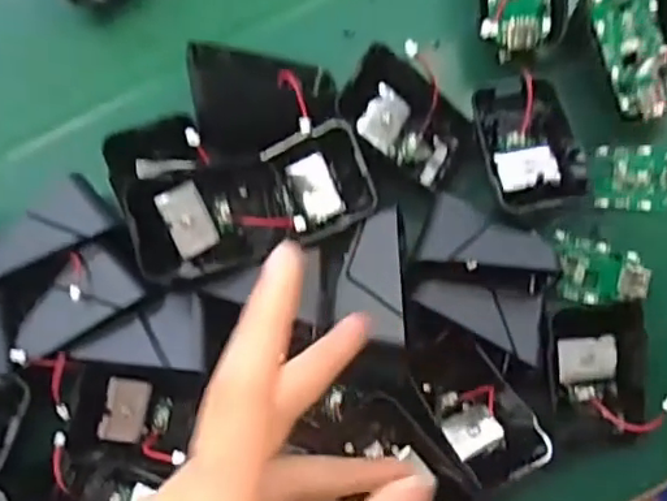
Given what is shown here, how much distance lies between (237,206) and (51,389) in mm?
115

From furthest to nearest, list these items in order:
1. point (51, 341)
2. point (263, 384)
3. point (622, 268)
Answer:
point (622, 268) → point (51, 341) → point (263, 384)

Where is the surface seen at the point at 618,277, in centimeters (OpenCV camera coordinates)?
(14.2, 1.4, 35.8)

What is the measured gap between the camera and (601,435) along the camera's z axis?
34.0cm

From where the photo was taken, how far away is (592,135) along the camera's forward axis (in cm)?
36.9

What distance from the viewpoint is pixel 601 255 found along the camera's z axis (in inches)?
14.20

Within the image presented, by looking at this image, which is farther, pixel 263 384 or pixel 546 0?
pixel 546 0

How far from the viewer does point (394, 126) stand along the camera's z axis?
0.355 m

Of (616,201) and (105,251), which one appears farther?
(616,201)

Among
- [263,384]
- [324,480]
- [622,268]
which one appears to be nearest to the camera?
[263,384]

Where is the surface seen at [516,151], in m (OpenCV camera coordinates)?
(0.090, -0.048, 0.361)

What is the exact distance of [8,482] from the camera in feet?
0.999

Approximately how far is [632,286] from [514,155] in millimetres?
88

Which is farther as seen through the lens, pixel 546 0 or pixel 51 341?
pixel 546 0

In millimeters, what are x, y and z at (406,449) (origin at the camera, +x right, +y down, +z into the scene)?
(33, 91, 323)

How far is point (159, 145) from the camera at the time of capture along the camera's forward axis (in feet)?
1.088

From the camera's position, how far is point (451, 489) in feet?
1.004

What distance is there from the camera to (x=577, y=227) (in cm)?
36.4

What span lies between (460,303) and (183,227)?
0.414 ft

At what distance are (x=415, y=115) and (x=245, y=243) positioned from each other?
10.5 centimetres

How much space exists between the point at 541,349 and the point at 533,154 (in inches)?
3.95

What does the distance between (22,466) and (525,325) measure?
0.230 m

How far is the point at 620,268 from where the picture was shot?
359 mm
